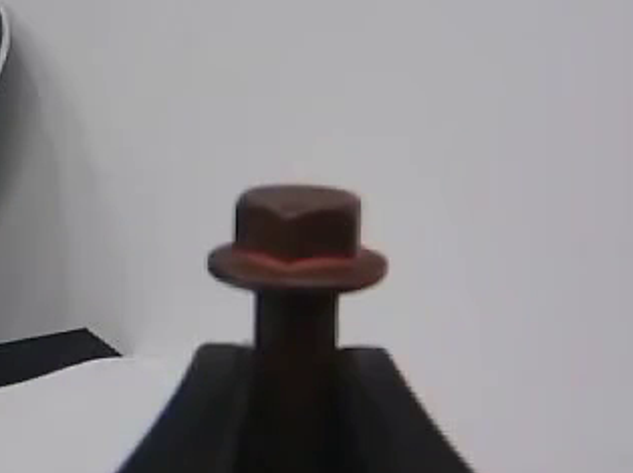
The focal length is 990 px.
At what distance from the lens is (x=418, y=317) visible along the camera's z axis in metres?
0.734

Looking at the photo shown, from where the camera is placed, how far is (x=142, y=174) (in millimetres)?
883

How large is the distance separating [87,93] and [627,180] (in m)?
0.505

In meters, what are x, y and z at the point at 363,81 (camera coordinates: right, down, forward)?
(0.036, -0.117, 0.743)

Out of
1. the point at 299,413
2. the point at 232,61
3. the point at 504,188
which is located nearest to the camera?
the point at 299,413

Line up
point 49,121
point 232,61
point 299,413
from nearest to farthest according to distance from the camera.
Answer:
1. point 299,413
2. point 232,61
3. point 49,121

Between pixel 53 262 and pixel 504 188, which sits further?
pixel 53 262

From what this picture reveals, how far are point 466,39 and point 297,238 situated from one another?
60.6cm

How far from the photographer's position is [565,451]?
0.676m

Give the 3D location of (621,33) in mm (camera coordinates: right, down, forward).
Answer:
(193, -129, 630)

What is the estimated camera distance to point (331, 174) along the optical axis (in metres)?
0.767

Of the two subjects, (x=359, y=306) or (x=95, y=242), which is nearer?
(x=359, y=306)

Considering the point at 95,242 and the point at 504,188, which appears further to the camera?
the point at 95,242

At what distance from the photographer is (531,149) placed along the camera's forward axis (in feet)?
2.208

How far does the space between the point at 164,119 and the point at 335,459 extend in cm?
77.6

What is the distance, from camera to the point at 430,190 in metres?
0.720

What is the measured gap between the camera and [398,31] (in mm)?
723

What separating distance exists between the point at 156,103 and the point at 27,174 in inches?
7.47

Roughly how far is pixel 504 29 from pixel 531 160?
9.1 cm

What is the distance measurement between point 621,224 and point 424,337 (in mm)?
167

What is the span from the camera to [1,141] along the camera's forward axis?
99.6 cm

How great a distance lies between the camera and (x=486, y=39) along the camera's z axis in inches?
26.91

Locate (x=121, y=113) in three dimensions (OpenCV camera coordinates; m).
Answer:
(-0.177, -0.112, 0.892)
